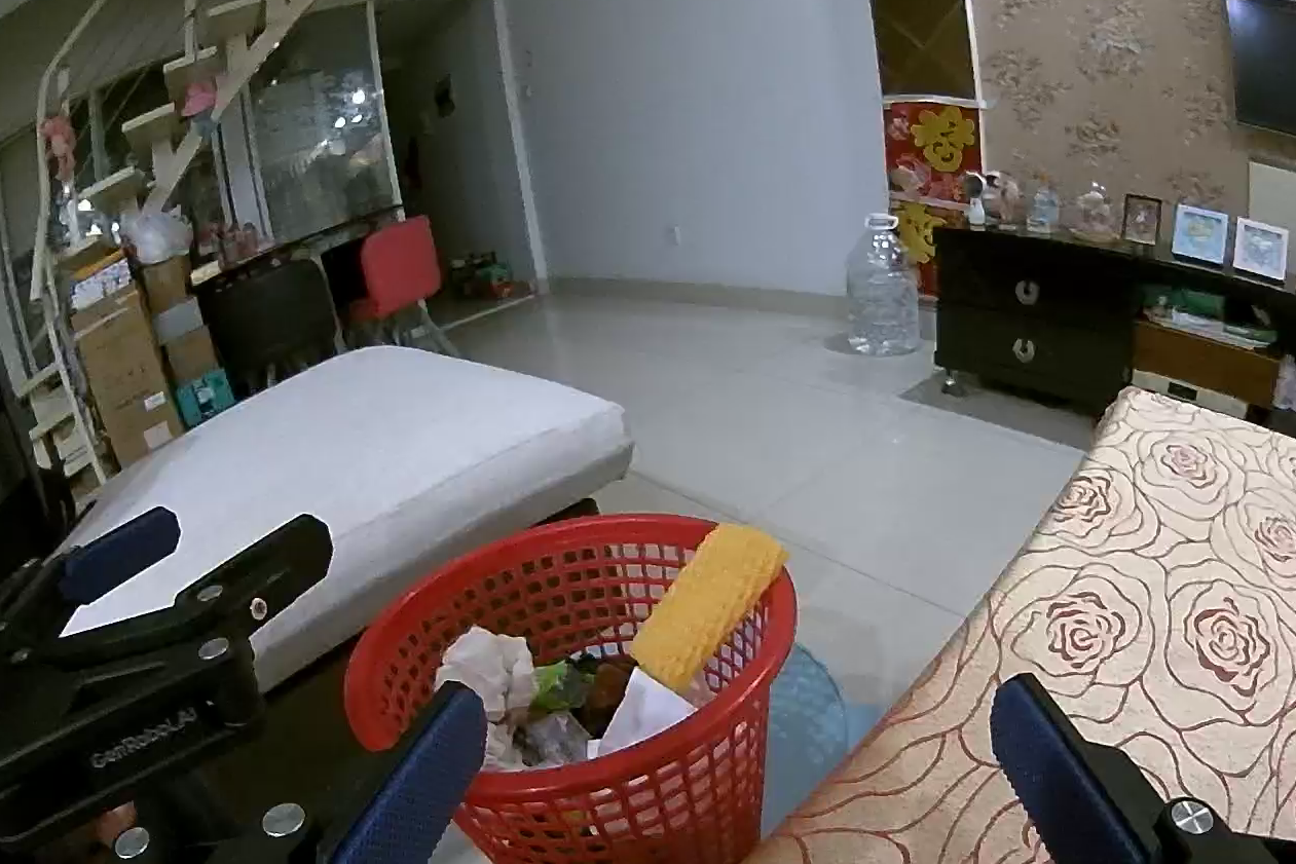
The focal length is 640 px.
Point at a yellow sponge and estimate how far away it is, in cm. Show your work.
Position in the image: (735, 562)
Edge pixels: (651, 675), (759, 531)
Size in pixels = √((759 - 651)² + (675 - 531)²) = 180 px
Real size ≈ 7.8 cm
Distance = focal length · real size / size in pixels = 640 · 7.8 / 180 = 27.7 cm
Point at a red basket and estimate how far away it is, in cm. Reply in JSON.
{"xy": [616, 840], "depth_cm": 22.1}
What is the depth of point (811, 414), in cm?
157.0
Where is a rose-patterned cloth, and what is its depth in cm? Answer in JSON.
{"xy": [1220, 604], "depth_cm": 30.8}
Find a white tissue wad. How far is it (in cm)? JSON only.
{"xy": [650, 710], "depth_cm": 26.3}
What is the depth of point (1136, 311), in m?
1.144
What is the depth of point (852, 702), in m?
0.798
